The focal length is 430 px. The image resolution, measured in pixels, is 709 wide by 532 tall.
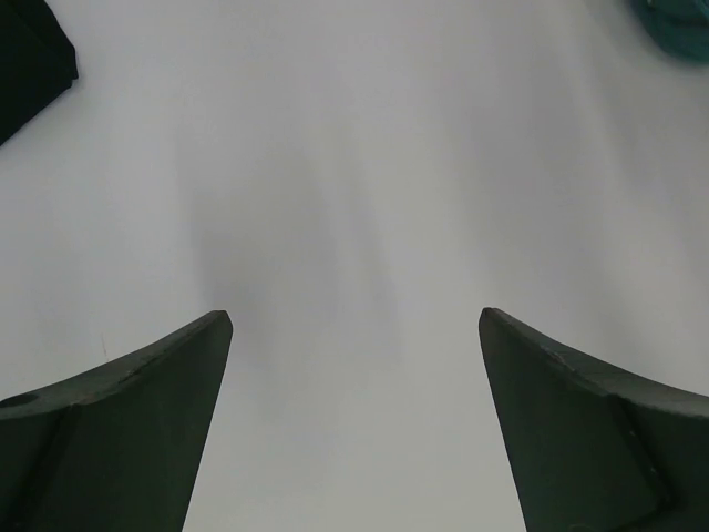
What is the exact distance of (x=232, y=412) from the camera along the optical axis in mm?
358

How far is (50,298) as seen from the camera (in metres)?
0.36

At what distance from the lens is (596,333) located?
1.294ft

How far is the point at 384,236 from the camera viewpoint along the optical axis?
0.39 m

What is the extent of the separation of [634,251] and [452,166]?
0.19 meters

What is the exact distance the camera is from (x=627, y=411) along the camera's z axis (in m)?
0.07

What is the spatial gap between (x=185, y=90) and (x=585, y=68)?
39.9 cm

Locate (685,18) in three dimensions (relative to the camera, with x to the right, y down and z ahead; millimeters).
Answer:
(312, -237, 411)

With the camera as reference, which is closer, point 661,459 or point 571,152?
point 661,459

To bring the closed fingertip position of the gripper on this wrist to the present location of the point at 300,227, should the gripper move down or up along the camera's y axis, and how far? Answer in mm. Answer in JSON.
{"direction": "up", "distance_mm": 52}

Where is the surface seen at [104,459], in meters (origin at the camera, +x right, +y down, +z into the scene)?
(-0.045, 0.034, 0.075)

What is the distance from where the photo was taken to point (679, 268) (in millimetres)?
412

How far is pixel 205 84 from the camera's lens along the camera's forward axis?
0.40m

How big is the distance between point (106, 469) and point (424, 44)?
17.77 inches

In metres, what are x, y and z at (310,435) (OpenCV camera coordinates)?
(-0.041, 0.142, 0.360)

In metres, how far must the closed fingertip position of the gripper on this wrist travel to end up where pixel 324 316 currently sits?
0.23

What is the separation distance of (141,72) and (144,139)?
0.07 m

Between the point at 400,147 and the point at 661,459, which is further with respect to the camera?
the point at 400,147

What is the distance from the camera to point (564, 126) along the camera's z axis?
42.7 cm

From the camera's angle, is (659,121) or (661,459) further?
(659,121)

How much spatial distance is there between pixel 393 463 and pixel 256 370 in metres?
0.14

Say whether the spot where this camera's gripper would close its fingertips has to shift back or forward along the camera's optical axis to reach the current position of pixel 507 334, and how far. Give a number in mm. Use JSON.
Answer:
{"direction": "back", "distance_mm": 26}

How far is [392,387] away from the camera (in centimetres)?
37.2

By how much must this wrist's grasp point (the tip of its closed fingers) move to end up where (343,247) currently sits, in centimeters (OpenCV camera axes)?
(-1.2, -3.4, 23.9)

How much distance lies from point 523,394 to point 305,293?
0.28 metres
